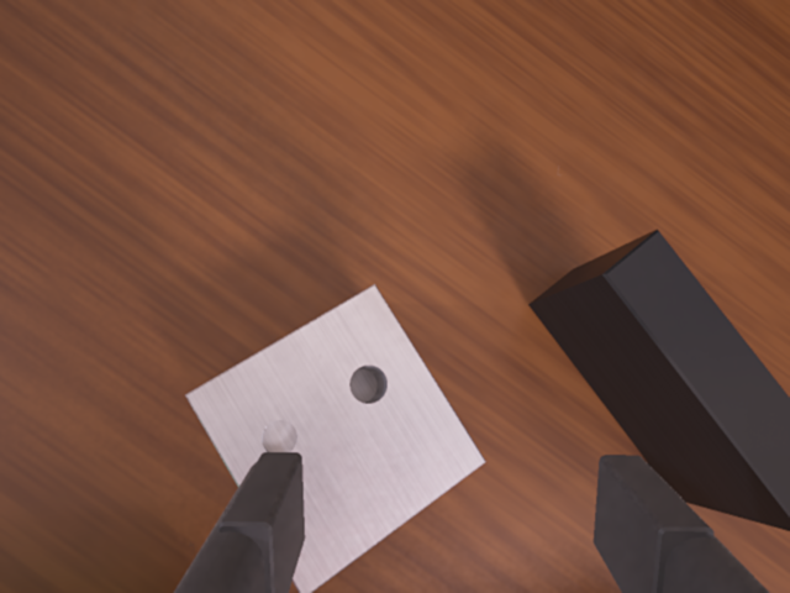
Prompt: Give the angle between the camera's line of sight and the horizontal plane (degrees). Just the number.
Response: 74

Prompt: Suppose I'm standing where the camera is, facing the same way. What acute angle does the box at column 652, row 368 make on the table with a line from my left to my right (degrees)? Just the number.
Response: 53

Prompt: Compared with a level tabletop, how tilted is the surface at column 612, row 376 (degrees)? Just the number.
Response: 90

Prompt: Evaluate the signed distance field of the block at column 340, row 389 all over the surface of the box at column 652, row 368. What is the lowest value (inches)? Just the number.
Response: 2

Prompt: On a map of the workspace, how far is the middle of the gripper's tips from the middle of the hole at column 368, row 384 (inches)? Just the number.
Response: 1

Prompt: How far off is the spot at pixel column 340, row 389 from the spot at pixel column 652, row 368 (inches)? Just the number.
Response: 4

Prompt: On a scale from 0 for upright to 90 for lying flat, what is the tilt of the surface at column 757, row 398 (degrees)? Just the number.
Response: 90

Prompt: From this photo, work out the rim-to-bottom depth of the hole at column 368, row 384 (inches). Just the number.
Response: 1

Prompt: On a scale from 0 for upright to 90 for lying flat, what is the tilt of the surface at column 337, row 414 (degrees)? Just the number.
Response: 90

